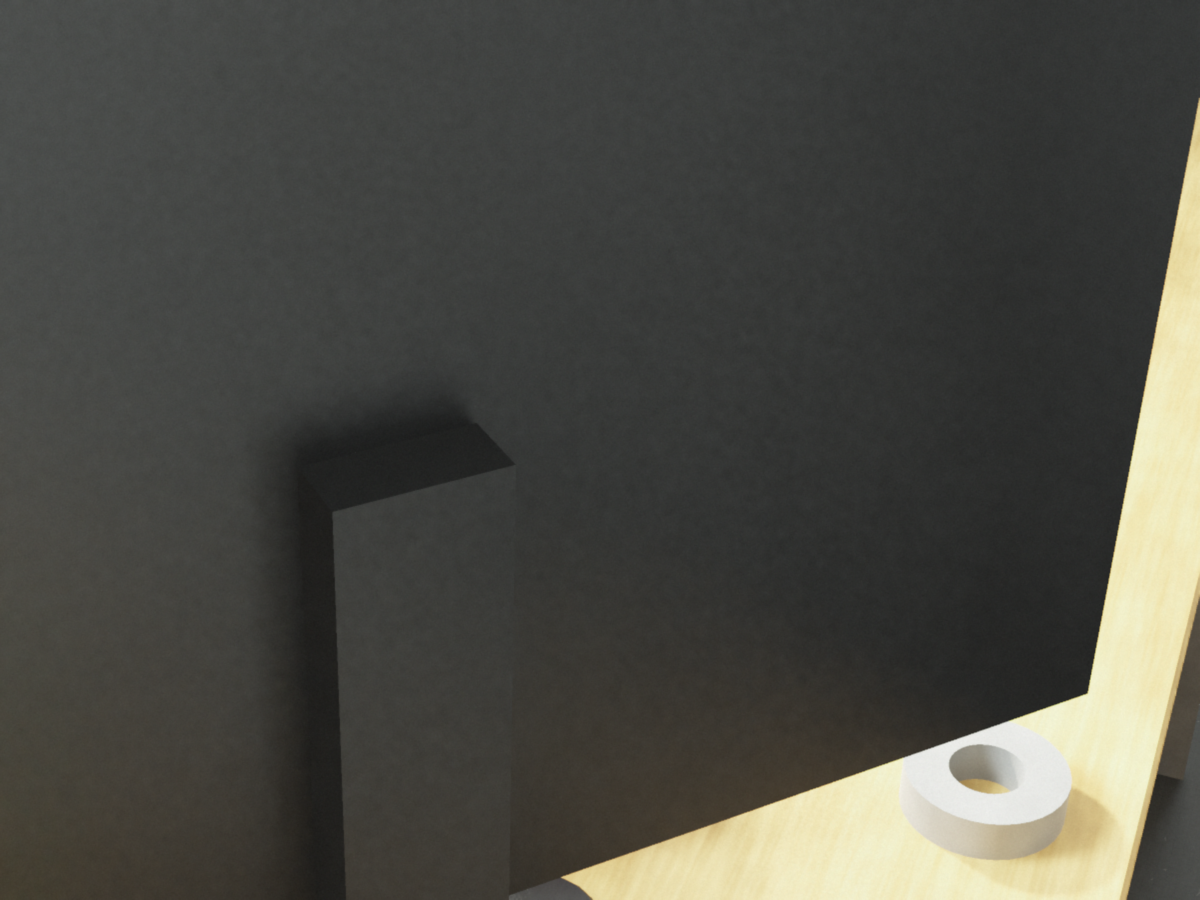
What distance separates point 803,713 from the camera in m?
0.78

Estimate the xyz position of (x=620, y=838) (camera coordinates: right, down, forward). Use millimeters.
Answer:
(7, 132, 760)

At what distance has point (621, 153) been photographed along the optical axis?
0.62 meters

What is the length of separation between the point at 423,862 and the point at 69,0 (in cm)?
28.8

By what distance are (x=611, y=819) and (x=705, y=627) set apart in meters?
0.08

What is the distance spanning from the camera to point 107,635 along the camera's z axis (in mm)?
615

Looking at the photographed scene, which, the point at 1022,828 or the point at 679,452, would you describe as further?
the point at 1022,828

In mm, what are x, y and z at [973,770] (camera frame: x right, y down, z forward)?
(158, 135, 944)

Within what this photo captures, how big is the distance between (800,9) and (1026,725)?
44.8 centimetres

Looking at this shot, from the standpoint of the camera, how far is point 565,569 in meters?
0.69

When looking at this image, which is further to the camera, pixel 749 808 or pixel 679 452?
pixel 749 808

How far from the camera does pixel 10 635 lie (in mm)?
600

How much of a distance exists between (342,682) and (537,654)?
87 mm

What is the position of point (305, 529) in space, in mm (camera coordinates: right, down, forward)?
(-82, 22, 623)

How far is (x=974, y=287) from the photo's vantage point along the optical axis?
2.343 ft

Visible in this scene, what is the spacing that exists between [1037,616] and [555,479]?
23.1cm

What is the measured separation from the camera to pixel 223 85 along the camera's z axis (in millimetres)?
552

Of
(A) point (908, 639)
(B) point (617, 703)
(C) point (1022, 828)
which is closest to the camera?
(B) point (617, 703)

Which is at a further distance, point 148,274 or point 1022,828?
point 1022,828

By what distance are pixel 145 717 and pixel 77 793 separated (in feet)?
0.10

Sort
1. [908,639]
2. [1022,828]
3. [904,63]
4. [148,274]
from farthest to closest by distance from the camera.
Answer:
[1022,828]
[908,639]
[904,63]
[148,274]

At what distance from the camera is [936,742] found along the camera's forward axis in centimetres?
81.9

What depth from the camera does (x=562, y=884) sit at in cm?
86.9
